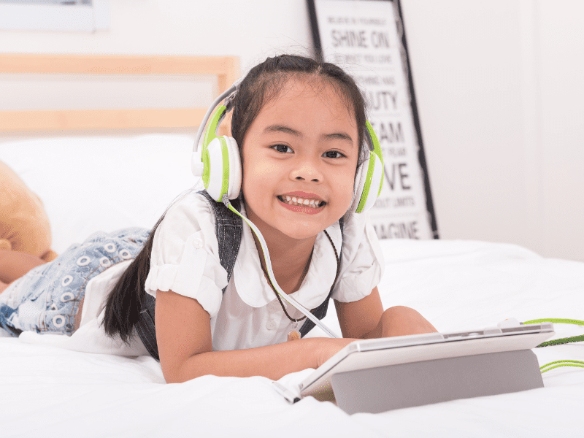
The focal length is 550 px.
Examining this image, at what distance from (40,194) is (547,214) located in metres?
2.26

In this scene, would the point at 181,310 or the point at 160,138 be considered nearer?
the point at 181,310

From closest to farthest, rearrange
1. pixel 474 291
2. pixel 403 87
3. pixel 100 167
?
pixel 474 291 < pixel 100 167 < pixel 403 87

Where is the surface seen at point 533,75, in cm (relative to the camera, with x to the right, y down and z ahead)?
(116, -69, 263)

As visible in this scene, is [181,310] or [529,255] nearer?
[181,310]

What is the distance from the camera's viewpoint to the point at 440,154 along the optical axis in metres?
2.54

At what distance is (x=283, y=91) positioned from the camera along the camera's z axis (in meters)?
0.77

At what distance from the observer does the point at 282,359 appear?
67 centimetres

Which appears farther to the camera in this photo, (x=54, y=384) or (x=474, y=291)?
(x=474, y=291)

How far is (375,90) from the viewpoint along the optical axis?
237 centimetres

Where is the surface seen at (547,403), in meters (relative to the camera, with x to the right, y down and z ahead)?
(0.24, 0.18, 0.52)

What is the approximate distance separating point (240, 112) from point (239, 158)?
0.33ft

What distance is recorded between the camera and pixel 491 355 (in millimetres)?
575

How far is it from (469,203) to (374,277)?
1868 millimetres

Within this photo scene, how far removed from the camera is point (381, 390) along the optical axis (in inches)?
20.3

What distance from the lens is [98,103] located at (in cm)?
194

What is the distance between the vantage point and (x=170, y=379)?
70 centimetres

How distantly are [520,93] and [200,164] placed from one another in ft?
7.58

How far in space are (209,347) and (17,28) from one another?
1.58 meters

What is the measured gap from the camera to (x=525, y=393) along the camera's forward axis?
56 cm

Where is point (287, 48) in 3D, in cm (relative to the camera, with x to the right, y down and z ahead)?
(-2, -65, 208)

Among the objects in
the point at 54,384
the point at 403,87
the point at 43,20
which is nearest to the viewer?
the point at 54,384

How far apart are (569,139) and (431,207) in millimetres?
774
